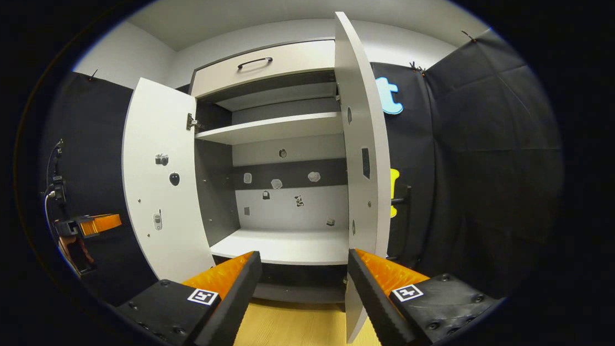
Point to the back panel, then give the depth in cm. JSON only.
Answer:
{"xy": [279, 181], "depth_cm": 30.4}

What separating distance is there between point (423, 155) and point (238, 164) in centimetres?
41.0

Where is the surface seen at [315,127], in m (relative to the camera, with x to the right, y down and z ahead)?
(0.011, -0.069, 0.232)

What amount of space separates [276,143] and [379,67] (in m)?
0.387

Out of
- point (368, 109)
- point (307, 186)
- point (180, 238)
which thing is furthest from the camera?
point (307, 186)

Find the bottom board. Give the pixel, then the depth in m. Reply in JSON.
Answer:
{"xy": [284, 245], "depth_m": 0.236}

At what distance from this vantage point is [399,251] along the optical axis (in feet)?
1.153

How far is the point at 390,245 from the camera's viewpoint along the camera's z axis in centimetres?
35.4

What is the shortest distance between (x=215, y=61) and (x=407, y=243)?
561 millimetres

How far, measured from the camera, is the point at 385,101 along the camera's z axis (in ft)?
1.204

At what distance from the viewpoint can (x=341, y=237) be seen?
24.9cm

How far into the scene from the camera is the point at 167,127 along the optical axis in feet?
0.504

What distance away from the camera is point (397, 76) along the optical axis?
0.377 meters

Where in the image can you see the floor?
(289, 335)

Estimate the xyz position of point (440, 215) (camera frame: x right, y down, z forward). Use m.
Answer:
(0.304, 0.109, 0.310)

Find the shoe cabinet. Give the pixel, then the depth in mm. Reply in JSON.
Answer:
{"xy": [279, 152], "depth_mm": 302}

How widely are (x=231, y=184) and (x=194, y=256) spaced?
0.547 feet

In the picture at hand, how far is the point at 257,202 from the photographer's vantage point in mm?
309

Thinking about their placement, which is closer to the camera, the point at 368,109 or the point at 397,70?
the point at 368,109

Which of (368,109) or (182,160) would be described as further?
(182,160)

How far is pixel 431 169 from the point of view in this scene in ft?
1.147
